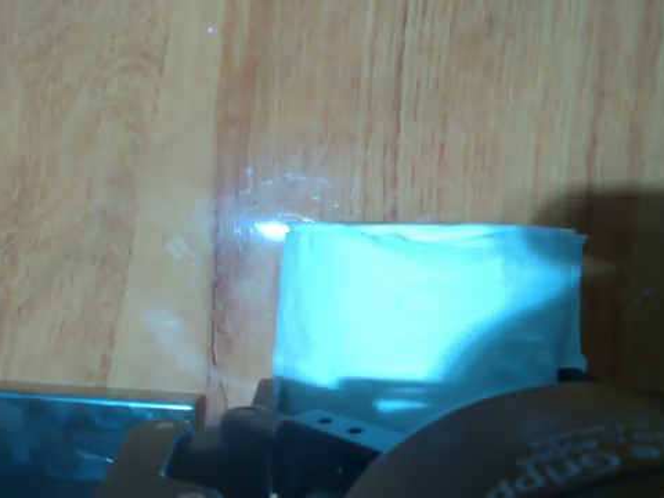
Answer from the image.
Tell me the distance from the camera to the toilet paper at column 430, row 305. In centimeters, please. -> around 19.1 centimeters
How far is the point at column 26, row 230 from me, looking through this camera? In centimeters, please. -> around 27.8 centimeters
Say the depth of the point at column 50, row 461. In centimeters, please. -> around 27.1 centimeters
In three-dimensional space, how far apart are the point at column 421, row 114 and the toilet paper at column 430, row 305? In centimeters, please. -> around 9.8 centimeters
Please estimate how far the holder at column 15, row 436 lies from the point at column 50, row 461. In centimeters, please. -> around 1.9 centimeters
